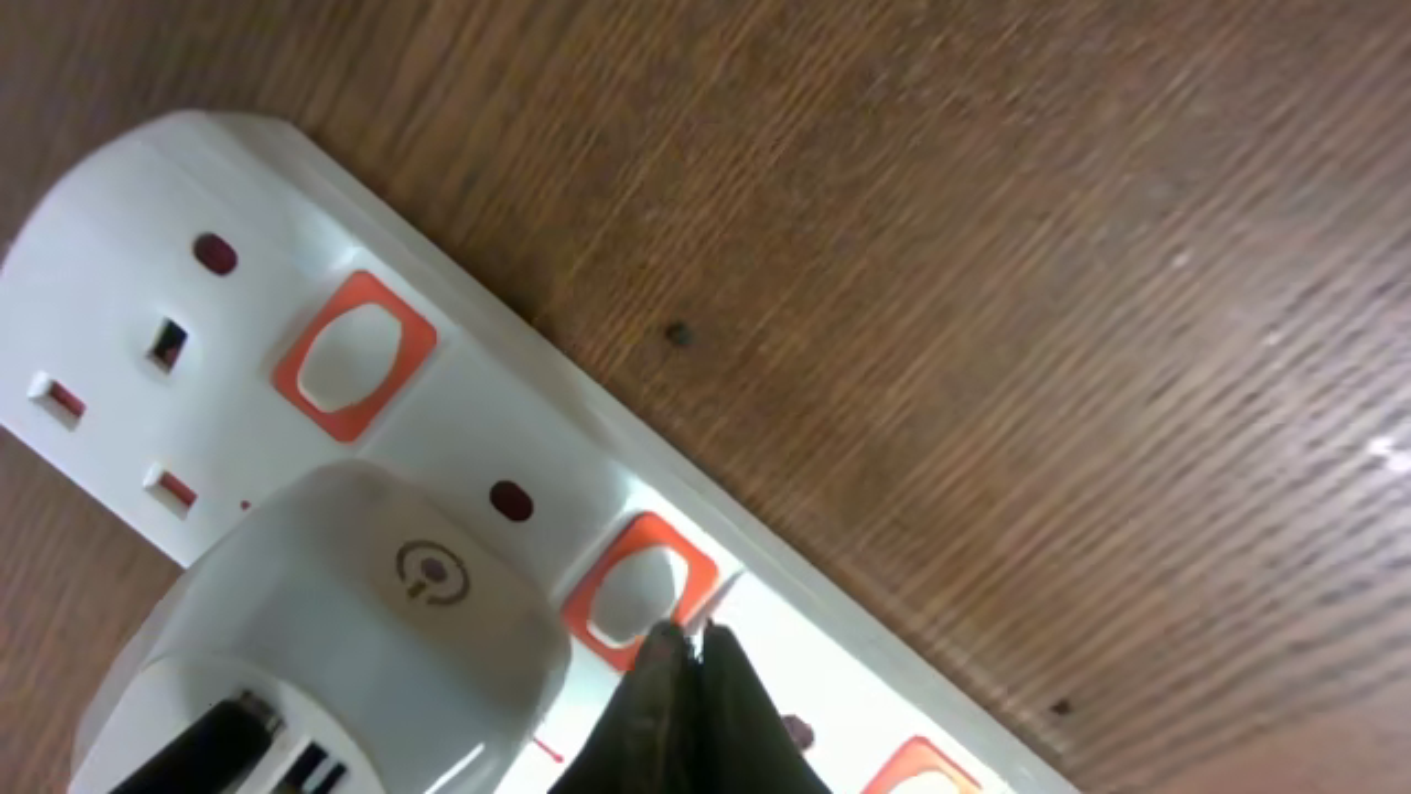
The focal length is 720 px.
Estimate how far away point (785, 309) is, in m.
0.119
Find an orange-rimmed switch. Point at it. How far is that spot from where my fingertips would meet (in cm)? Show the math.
Where the fingertips would meet: pixel (697, 657), depth ≈ 9.5 cm
Orange-rimmed switch: pixel (653, 554), depth ≈ 10.9 cm
Ahead = object depth - fingertip depth = 10.9 - 9.5 = 1.4 cm
Right of the fingertips ≈ -0.7 cm
Down from the fingertips ≈ -1.1 cm
Distance = √(ahead² + right² + down²) = √(1.4² + (-0.7)² + (-1.1)²) = 1.9 cm
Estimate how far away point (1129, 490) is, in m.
0.117
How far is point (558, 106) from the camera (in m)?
0.117
